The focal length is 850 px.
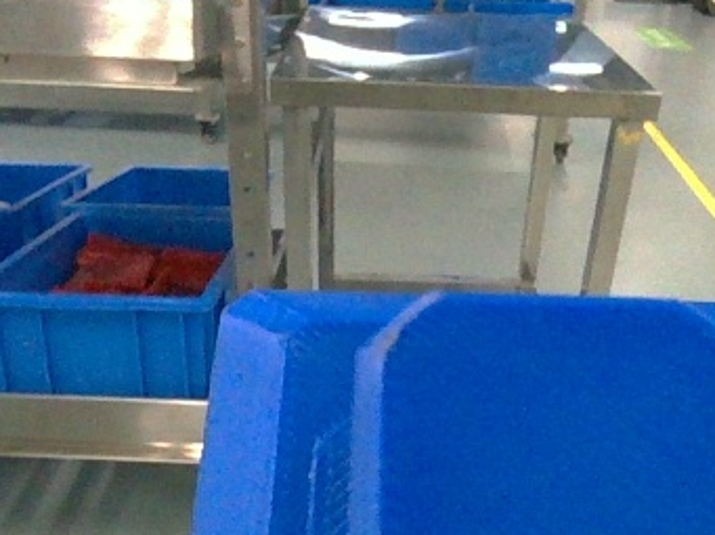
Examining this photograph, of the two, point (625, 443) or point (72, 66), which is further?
point (72, 66)

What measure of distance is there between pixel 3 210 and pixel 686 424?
5.727ft

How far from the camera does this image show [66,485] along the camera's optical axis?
160.6 centimetres

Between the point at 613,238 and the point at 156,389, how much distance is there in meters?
0.734

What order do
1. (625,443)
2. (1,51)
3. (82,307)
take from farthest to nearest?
(82,307), (1,51), (625,443)

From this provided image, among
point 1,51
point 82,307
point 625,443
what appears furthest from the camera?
point 82,307

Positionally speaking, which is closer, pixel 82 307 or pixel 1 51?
pixel 1 51

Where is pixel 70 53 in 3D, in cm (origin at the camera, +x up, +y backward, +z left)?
(24.1, -100.9, 32.6)

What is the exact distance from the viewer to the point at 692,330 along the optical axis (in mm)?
66

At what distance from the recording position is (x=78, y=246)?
1615 mm

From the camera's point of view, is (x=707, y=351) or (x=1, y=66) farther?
(x=1, y=66)

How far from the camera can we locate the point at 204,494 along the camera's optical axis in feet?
0.214

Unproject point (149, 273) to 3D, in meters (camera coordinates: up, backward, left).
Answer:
(-0.014, -1.534, 0.368)

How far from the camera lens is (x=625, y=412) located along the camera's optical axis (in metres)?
0.063

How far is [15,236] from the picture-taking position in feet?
5.497

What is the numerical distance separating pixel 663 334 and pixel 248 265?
1.223 m

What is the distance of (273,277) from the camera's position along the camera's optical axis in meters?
1.359

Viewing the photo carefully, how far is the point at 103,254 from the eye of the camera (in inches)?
62.91

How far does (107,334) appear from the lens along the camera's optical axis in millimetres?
1234

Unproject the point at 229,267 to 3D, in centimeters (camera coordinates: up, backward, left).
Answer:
(-0.2, -135.9, 20.1)

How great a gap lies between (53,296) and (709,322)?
1.239 m
